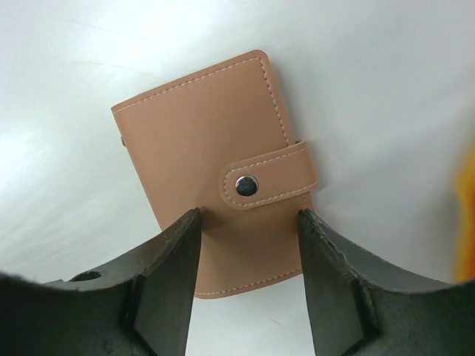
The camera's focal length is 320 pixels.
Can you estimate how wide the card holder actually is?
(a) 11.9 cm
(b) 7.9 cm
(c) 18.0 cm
b
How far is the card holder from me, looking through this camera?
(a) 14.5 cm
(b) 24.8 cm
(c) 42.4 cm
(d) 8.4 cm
a
